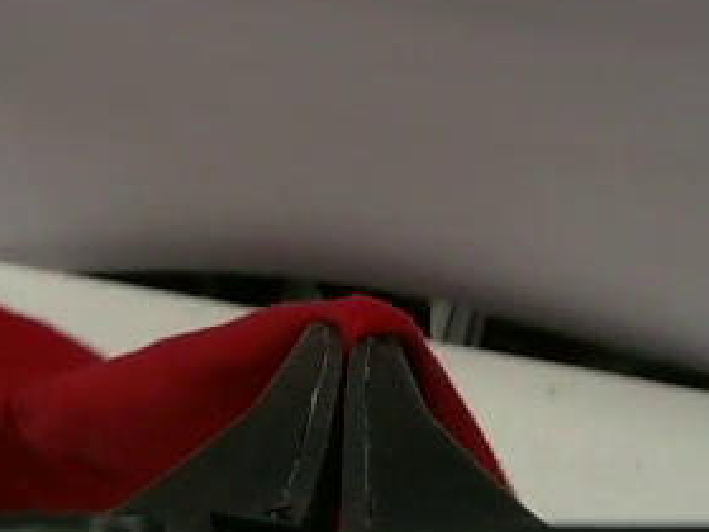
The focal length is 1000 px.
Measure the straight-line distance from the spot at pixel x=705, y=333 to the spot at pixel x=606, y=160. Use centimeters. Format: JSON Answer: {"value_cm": 18.0}
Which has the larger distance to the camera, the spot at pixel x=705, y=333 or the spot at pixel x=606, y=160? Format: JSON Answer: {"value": "spot at pixel x=705, y=333"}
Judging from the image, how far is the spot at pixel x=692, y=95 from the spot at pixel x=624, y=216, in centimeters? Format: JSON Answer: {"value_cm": 11.6}
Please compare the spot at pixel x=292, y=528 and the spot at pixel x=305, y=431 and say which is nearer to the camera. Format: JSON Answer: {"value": "spot at pixel x=292, y=528"}
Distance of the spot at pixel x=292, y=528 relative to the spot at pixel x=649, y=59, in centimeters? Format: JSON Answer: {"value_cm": 49.1}
